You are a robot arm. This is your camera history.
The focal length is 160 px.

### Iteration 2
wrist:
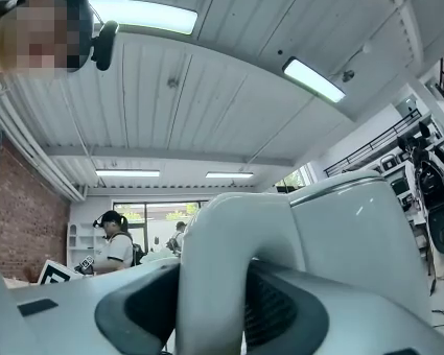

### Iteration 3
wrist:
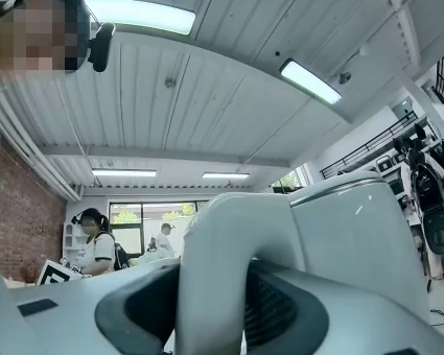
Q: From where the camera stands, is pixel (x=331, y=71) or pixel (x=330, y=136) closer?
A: Pixel (x=331, y=71).
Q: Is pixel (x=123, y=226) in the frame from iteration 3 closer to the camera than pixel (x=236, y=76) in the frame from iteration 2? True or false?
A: False.
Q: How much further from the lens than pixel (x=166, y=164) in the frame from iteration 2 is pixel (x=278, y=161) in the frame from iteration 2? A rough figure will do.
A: About 0.7 m.
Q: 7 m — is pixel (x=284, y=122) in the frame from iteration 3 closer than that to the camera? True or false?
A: True.
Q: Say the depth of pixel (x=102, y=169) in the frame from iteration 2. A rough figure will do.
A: About 2.5 m.
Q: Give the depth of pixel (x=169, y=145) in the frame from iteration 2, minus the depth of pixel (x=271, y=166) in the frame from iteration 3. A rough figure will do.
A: -1.2 m.
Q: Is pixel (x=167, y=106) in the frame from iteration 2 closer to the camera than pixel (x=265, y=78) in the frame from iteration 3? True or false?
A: False.
